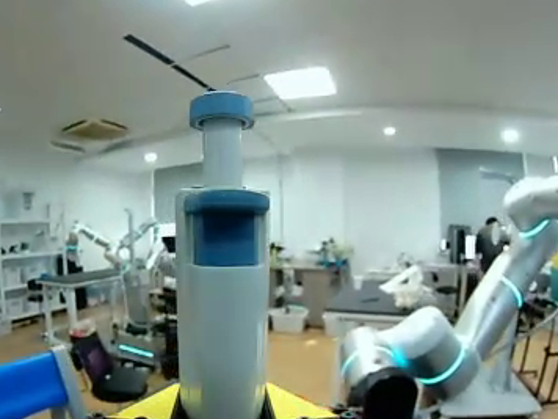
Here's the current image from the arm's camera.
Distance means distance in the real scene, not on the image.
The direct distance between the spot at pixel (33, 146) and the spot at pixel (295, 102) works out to 376 centimetres.
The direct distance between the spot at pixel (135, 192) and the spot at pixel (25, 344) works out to 393 centimetres.
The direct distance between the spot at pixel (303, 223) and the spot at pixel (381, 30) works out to 362 centimetres.
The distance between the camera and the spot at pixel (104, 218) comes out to 529 centimetres.
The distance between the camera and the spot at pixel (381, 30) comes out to 219 centimetres.
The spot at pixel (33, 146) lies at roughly 391 centimetres from the camera.
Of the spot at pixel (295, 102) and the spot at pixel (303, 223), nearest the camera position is the spot at pixel (295, 102).
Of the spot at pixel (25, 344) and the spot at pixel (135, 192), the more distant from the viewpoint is the spot at pixel (135, 192).
